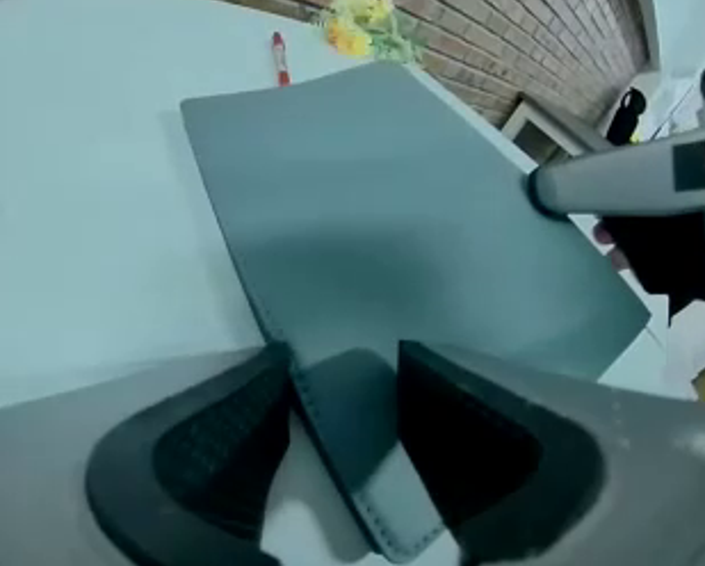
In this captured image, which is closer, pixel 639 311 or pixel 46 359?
pixel 46 359

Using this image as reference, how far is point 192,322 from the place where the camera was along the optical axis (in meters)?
0.114

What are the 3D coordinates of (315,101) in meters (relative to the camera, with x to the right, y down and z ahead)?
(-0.019, -0.090, 0.156)

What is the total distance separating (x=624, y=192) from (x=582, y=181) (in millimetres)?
18

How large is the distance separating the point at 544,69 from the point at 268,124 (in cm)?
147.3

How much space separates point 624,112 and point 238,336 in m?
2.941

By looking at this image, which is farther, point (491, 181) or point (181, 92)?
point (181, 92)

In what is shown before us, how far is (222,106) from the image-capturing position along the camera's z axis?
146 millimetres

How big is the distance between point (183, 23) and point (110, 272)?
28.4cm

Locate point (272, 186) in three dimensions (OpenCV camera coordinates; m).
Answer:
(-0.033, -0.039, 0.137)

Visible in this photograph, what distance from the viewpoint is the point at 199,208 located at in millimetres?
139

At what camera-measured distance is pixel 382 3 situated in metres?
0.388

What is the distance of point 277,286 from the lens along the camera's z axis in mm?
127

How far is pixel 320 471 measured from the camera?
0.361 feet

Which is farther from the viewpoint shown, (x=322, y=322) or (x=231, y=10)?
(x=231, y=10)

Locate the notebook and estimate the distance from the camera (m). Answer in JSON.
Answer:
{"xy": [377, 213], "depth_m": 0.139}

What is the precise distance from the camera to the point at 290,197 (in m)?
0.137

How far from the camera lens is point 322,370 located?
0.400ft
